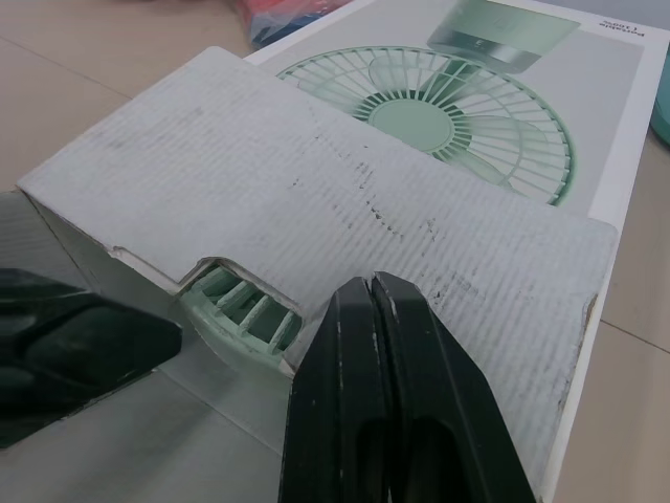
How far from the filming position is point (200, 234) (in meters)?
0.11

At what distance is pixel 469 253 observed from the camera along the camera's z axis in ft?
0.36

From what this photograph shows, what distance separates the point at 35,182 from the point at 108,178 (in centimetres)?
1.9

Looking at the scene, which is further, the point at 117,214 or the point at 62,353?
the point at 117,214

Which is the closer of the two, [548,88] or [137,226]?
[137,226]

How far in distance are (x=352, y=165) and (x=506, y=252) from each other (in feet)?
0.17

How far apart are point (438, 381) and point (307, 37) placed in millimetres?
166

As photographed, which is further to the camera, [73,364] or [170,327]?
[170,327]

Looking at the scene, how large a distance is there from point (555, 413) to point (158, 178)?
118 millimetres

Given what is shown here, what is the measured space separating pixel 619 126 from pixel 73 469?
0.23 metres

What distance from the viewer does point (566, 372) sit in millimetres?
90

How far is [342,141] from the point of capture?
5.35 inches

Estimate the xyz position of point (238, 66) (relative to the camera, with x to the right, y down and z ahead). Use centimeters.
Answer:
(-3.6, -6.9, 15.1)

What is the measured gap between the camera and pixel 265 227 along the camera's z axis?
0.11 m

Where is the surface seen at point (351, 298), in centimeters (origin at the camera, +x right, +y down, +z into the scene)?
(0.3, 1.0, 8.8)

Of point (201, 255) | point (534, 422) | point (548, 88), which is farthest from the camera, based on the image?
point (548, 88)

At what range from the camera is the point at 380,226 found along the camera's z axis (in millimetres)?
115

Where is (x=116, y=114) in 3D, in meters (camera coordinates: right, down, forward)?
(-0.071, -0.045, 0.132)

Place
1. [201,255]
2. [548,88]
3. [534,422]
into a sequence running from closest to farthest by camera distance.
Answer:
[534,422] → [201,255] → [548,88]

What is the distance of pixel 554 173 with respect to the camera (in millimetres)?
133

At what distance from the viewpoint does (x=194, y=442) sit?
15.5 centimetres

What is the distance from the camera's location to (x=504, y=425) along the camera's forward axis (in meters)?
0.06

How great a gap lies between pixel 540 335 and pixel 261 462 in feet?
0.36
